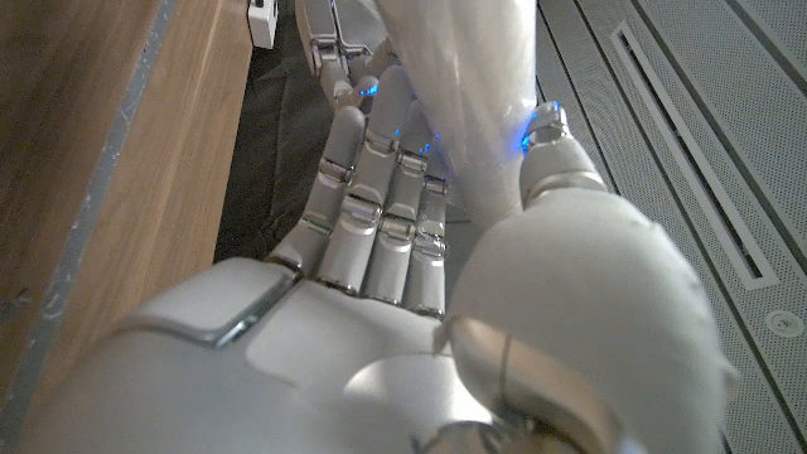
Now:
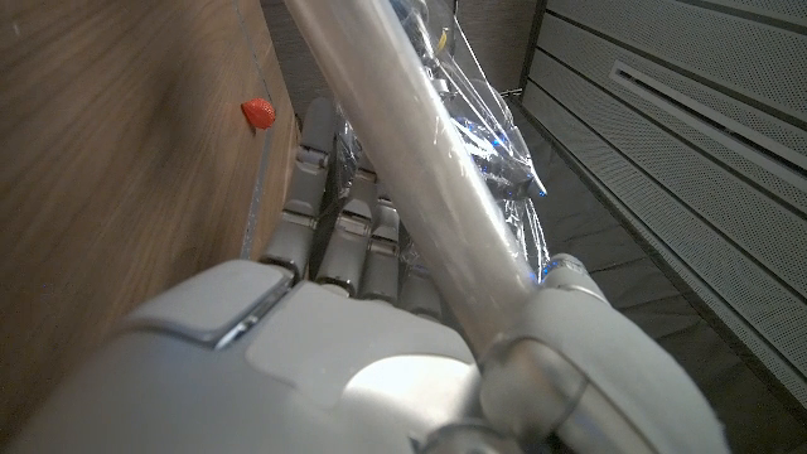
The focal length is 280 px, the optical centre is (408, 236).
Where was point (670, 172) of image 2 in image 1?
[617, 155]
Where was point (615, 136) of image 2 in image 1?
[590, 104]
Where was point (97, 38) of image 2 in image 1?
out of view
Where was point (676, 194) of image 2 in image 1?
[613, 178]
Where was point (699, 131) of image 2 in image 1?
[655, 125]
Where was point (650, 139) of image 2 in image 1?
[616, 118]
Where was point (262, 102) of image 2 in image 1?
out of view
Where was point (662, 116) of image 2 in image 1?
[635, 99]
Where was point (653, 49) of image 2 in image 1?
[659, 22]
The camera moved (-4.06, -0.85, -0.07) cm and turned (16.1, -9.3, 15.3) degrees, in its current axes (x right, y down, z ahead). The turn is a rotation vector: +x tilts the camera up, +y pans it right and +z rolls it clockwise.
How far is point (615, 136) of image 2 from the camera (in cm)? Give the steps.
Same point in image 1: (590, 104)
Lens distortion: small, but non-square pixels can throw off triangulation
Depth by eye: about 133.1 cm
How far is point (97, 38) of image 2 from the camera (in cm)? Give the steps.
Same point in image 1: out of view, so can't triangulate
Depth by eye: about 19.5 cm
